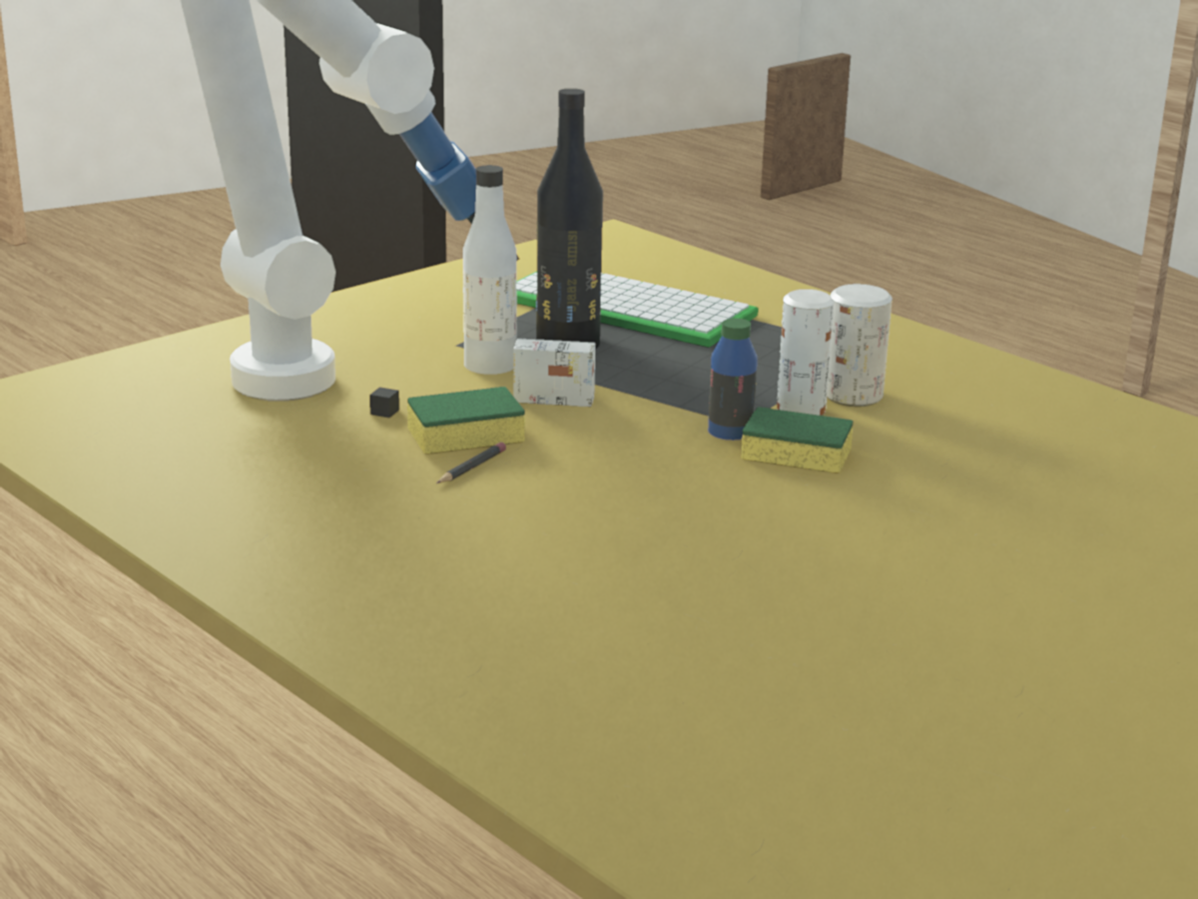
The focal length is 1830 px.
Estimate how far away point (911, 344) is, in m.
2.20
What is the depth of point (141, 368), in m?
2.08
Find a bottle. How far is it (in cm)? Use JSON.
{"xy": [489, 280], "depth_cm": 203.5}
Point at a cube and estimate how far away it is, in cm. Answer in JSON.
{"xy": [384, 402], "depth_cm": 195.7}
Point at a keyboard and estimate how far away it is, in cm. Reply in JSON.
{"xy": [656, 309], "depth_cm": 223.9}
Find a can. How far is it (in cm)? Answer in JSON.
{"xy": [805, 352], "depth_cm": 194.2}
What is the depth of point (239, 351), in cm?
203.7
